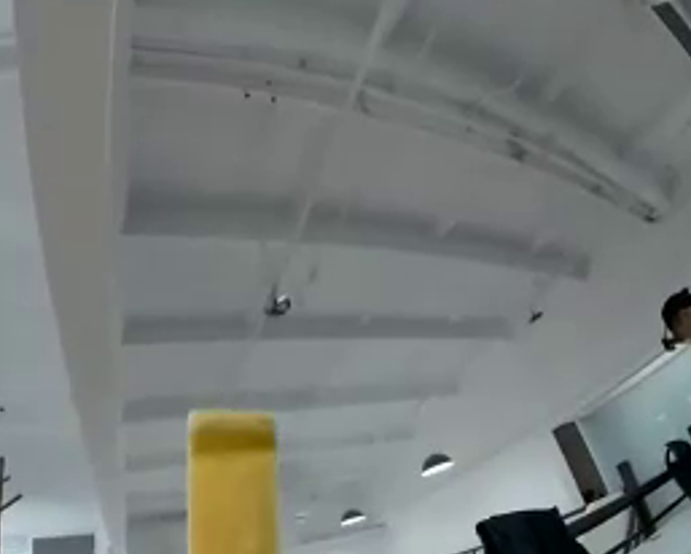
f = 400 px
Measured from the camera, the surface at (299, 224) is 3.27 metres away.
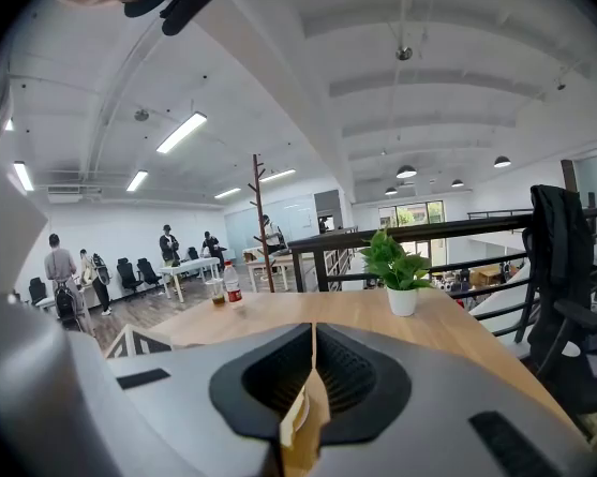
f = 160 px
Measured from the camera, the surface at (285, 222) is 6.17 metres away.
